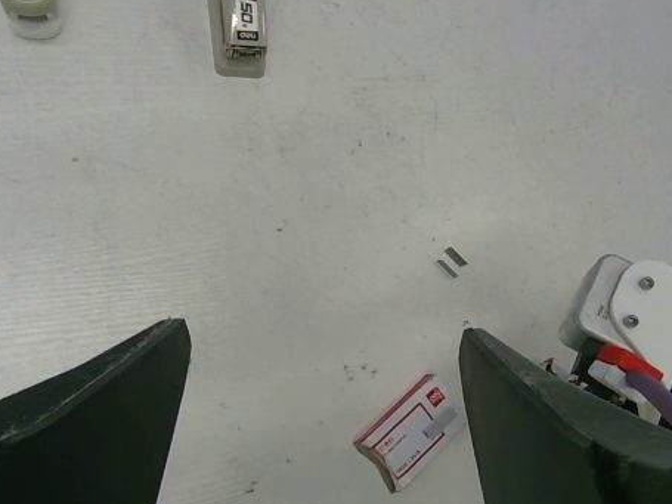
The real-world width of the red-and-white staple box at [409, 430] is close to 41 millimeters.
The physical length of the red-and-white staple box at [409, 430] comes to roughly 61 millimeters.
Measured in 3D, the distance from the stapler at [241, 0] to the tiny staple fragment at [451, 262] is 214 millimeters.
